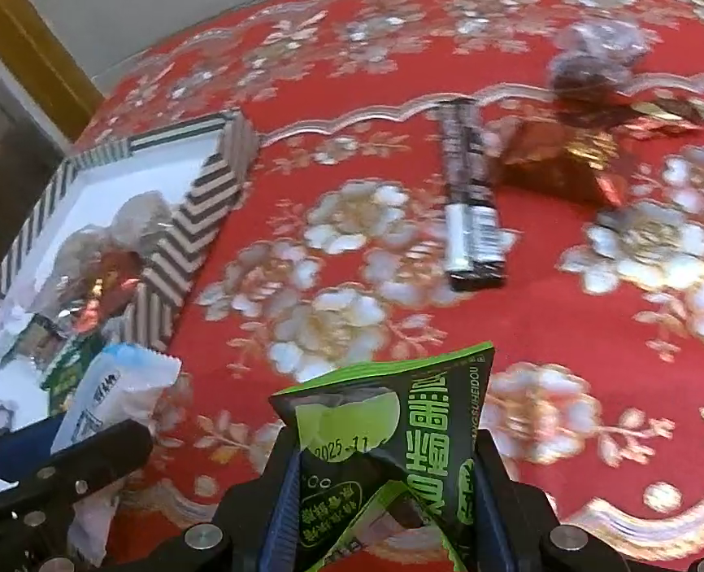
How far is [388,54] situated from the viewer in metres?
0.376

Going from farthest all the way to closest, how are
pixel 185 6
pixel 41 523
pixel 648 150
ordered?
pixel 185 6 > pixel 648 150 > pixel 41 523

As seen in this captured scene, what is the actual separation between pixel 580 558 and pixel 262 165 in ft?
1.061

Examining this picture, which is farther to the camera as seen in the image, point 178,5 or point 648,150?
point 178,5

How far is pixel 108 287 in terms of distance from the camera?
0.268 m

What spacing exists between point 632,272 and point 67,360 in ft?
1.070

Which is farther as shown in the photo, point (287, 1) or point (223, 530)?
point (287, 1)

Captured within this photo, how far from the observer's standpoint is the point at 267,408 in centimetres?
23.2

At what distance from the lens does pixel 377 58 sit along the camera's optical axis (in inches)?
14.87

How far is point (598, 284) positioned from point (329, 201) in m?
0.161

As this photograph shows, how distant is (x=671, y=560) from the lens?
0.437 ft

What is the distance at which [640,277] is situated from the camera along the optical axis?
19.9 cm

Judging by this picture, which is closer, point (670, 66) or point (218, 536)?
point (218, 536)

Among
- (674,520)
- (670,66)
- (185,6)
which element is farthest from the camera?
(185,6)

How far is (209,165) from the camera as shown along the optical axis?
304 millimetres

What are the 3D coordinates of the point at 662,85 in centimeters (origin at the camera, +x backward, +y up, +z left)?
(-25.9, 13.4, -19.6)

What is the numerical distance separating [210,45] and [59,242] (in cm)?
29.6

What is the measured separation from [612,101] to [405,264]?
165 mm

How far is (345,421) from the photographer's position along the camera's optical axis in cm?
10.7

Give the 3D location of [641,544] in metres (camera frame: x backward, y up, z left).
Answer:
(-0.141, -0.092, -0.104)

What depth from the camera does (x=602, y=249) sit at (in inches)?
8.43

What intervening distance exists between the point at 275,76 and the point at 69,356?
290 mm

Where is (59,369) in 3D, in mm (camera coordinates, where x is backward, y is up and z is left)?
(-281, -50, 190)
